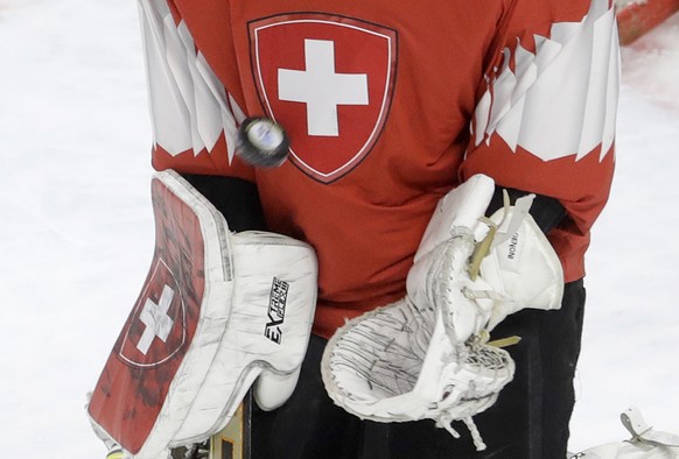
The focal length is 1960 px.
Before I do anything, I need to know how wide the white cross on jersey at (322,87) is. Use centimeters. Edge to edge, the white cross on jersey at (322,87) spans 14 centimeters.
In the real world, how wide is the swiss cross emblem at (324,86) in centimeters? Width-wise, the swiss cross emblem at (324,86) comes in at 23 centimeters.
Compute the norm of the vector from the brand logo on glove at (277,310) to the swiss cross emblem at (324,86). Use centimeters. Taking depth into account, the brand logo on glove at (277,310) and the swiss cross emblem at (324,86) are 37 centimeters apart.
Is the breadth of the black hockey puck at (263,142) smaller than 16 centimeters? Yes
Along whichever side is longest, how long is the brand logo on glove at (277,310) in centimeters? Tip to tip, the brand logo on glove at (277,310) measures about 9 centimeters.
